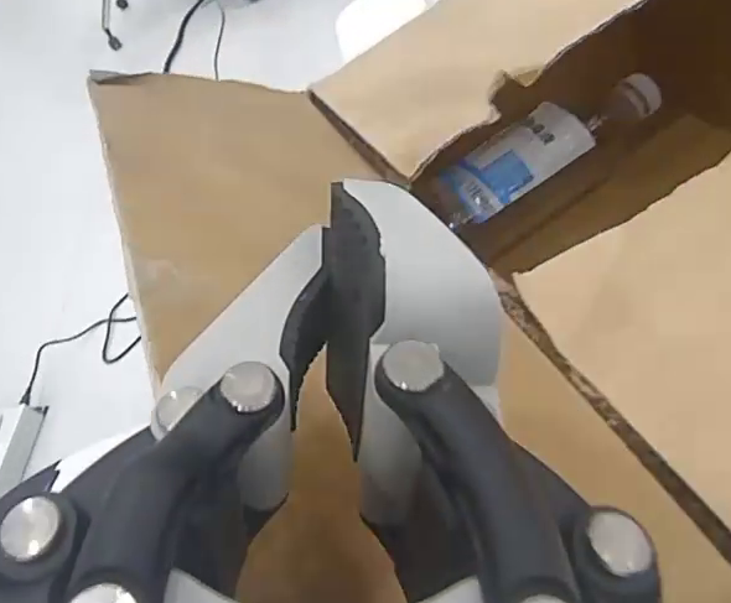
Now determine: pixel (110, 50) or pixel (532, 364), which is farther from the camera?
pixel (110, 50)
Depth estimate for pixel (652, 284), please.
202 mm
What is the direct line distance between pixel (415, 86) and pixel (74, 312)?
1523 mm
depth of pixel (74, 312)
1562 mm
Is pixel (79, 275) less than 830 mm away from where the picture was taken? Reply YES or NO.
NO
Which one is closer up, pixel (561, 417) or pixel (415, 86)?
pixel (561, 417)
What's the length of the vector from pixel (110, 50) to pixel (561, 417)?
2726 mm
